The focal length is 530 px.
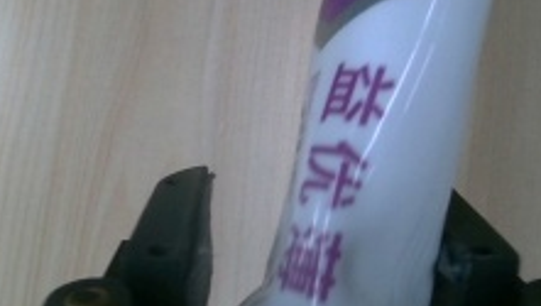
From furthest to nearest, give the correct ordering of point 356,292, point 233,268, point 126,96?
point 126,96, point 233,268, point 356,292

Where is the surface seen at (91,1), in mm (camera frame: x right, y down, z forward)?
(-73, -62, 217)

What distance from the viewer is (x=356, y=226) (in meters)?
0.071

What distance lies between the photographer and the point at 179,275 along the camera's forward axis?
0.240ft

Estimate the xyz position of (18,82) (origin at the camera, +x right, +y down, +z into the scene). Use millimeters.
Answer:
(-106, -30, 221)

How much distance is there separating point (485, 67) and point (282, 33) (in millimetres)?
69

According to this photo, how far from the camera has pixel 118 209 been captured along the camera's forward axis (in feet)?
0.652

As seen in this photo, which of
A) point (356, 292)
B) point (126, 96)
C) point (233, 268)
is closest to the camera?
point (356, 292)

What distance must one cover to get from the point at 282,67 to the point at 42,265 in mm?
120

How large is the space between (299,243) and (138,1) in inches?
6.52

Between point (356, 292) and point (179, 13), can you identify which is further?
point (179, 13)

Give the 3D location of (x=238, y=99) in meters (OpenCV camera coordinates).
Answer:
(-0.012, -0.019, 0.194)

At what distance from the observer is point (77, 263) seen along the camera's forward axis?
0.654 feet

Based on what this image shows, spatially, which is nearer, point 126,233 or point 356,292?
point 356,292

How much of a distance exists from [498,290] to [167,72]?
155 mm

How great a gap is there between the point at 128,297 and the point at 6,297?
165 mm

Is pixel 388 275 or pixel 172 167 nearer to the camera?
pixel 388 275

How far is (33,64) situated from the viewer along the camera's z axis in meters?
0.220

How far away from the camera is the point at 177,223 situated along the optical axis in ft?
0.274

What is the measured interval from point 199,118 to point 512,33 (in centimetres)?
10.9

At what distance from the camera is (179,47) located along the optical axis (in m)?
0.203

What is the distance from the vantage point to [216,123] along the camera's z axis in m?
0.194

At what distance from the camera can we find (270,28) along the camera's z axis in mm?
195
